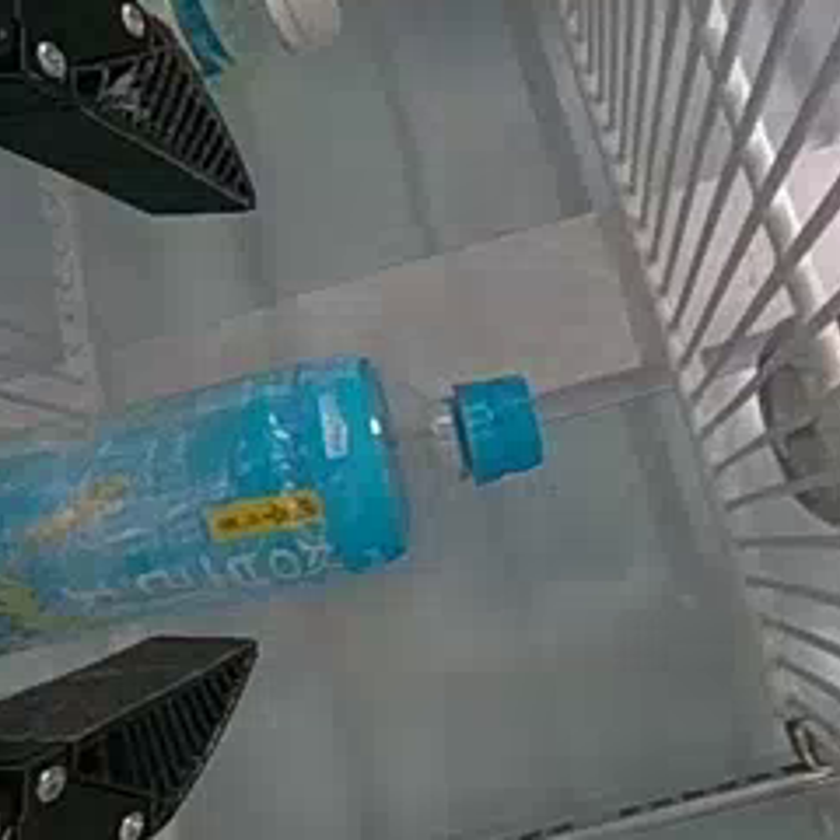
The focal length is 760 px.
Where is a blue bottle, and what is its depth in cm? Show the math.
Location: (222, 495)
Edges: (176, 398), (227, 601)
Size in the image = √((227 - 176)² + (601 - 398)²) = 209 px
Actual size ≈ 5.9 cm
Distance = focal length × actual size / size in the image = 760 × 5.9 / 209 = 21.5 cm
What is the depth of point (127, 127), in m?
0.137
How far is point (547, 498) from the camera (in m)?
0.372
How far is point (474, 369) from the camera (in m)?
0.378
